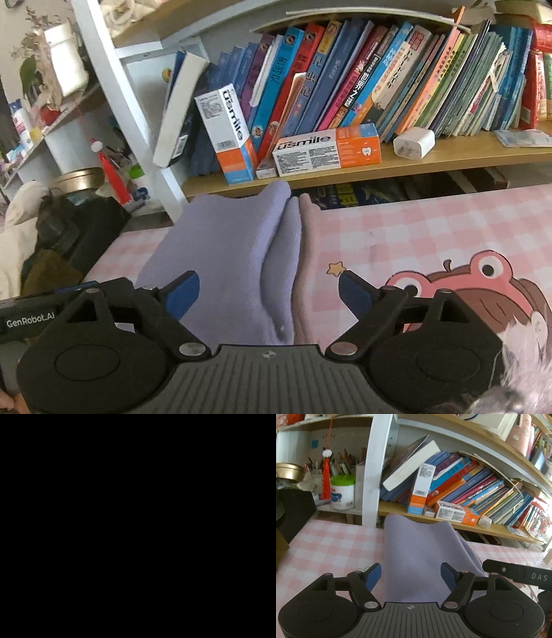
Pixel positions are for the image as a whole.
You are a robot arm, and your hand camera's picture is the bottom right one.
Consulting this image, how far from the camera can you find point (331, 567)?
0.21 m

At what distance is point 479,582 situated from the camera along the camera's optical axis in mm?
81

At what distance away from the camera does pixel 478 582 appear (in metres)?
0.08

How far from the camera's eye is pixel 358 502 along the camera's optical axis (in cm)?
39.1

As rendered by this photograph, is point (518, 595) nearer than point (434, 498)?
Yes

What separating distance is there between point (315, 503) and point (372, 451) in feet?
0.84

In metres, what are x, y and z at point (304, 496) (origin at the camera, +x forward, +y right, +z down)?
(0.294, -0.314, -0.091)

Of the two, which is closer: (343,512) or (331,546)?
(331,546)

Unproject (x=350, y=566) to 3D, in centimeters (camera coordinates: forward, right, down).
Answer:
(22.7, -11.9, 7.5)

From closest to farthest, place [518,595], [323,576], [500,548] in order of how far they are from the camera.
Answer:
1. [518,595]
2. [323,576]
3. [500,548]

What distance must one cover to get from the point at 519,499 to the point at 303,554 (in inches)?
28.77

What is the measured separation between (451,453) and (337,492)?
0.36 metres

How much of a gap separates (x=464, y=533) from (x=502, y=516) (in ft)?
0.61

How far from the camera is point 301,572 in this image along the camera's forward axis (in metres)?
0.18

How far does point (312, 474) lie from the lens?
40.5cm

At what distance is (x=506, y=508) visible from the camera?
45.2 centimetres

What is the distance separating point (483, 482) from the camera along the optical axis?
39.3 centimetres
